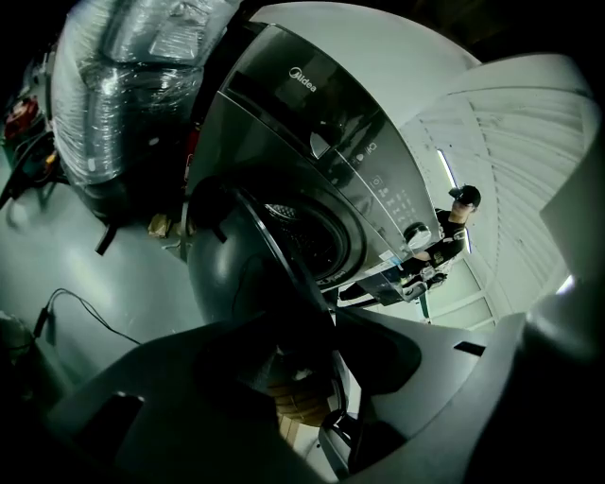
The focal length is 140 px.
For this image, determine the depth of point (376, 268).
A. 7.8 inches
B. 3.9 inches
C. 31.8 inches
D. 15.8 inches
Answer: D
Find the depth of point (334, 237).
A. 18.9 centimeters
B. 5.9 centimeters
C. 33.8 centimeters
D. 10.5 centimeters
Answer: C
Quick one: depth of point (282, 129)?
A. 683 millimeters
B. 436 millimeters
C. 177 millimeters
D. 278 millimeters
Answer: C
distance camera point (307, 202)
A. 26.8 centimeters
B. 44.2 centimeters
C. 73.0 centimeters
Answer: A
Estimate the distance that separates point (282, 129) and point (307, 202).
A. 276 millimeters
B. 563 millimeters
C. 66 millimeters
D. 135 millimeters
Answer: D
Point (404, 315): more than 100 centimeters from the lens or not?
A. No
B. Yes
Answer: B
